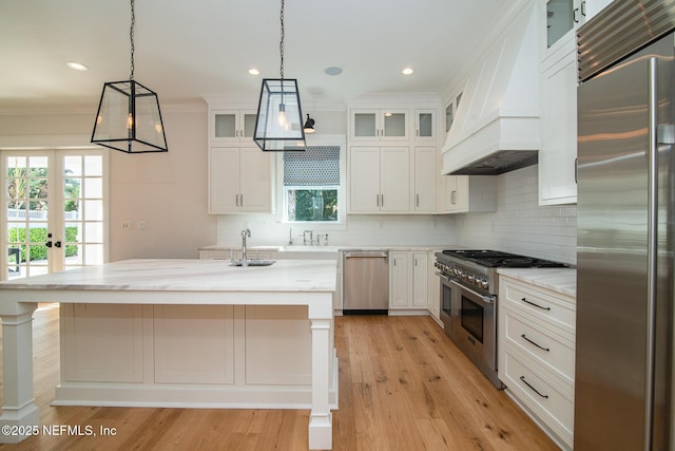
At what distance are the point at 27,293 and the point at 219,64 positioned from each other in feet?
9.11

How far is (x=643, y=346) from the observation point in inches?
41.9

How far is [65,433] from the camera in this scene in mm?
1864

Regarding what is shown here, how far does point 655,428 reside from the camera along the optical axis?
106 cm

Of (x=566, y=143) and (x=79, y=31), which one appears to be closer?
(x=566, y=143)

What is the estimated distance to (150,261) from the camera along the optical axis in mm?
2697

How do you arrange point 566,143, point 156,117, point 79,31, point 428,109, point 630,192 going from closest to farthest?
point 630,192
point 566,143
point 156,117
point 79,31
point 428,109

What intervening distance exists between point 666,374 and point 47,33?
479 cm

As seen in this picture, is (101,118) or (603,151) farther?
(101,118)

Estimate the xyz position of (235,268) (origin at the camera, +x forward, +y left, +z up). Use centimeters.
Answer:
(232, 76, -32)

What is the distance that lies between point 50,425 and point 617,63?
3618mm

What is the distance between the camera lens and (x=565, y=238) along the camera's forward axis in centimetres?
243

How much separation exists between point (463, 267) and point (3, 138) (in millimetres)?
6578

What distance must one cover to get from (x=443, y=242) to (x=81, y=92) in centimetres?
542

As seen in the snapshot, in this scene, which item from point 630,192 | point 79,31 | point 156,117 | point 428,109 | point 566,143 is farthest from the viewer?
point 428,109

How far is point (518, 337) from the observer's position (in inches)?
82.9

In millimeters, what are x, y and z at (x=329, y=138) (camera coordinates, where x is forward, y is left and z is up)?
(4570, 117, 1279)

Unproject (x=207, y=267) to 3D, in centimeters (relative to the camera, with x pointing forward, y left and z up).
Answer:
(236, 99, -32)

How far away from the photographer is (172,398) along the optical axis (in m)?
2.13

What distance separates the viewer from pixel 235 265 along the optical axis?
8.13ft

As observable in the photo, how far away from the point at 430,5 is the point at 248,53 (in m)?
1.82

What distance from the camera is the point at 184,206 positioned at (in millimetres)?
4660

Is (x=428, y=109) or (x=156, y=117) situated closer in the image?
(x=156, y=117)
